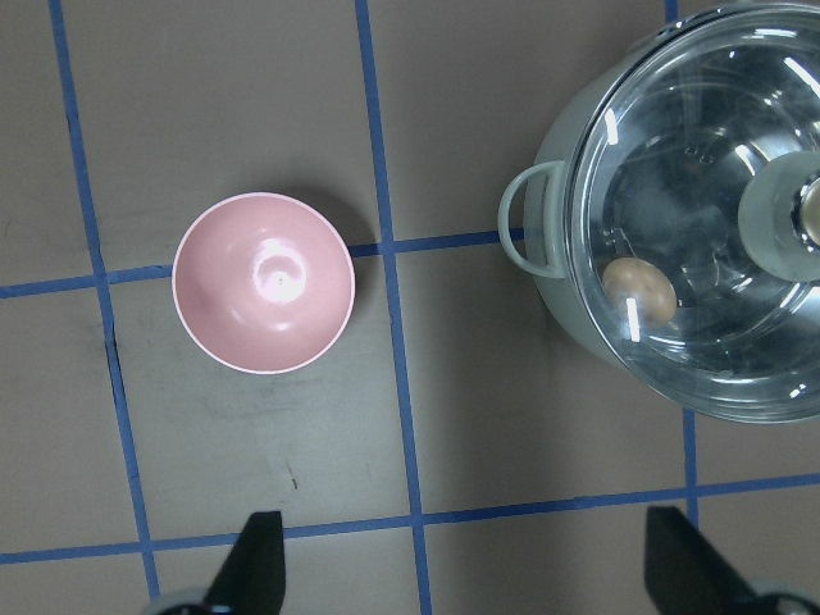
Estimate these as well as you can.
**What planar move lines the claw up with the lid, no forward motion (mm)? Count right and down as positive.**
(+199, -91)

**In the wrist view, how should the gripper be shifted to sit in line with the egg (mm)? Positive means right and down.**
(+142, -52)

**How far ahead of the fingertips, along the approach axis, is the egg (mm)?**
262

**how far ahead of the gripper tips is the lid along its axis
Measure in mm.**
296

